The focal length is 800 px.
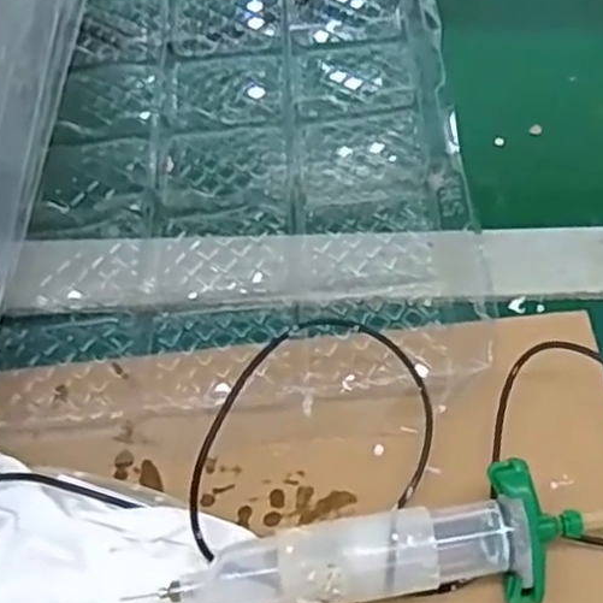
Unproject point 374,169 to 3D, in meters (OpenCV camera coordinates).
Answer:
(0.040, -0.068, 0.420)

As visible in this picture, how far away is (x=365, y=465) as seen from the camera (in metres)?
0.327

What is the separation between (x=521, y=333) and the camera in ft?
1.128

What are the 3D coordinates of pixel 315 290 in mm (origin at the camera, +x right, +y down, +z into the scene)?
(8, -5, 378)

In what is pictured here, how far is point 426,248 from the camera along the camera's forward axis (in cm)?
38.4

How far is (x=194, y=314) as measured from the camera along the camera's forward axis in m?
0.379

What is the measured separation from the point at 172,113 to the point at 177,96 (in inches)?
0.56

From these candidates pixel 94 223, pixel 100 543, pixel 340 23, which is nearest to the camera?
pixel 100 543

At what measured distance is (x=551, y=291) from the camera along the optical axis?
1.202 ft

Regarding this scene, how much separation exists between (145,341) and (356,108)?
175 mm

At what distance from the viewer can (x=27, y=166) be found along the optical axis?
0.405 m

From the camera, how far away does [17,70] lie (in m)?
0.401

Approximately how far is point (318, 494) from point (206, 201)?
0.546 feet

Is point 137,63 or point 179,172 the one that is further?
point 137,63

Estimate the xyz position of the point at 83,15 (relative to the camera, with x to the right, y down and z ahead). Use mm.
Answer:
(-122, -164, 496)

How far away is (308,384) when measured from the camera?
348mm

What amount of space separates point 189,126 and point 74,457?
0.192m

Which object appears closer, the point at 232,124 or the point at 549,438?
the point at 549,438

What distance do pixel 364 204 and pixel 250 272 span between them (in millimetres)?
68

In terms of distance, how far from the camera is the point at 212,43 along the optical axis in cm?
48.8

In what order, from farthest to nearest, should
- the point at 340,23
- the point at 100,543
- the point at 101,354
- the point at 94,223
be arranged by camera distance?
the point at 340,23
the point at 94,223
the point at 101,354
the point at 100,543

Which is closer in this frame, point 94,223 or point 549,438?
point 549,438

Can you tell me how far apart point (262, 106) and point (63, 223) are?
12.3cm
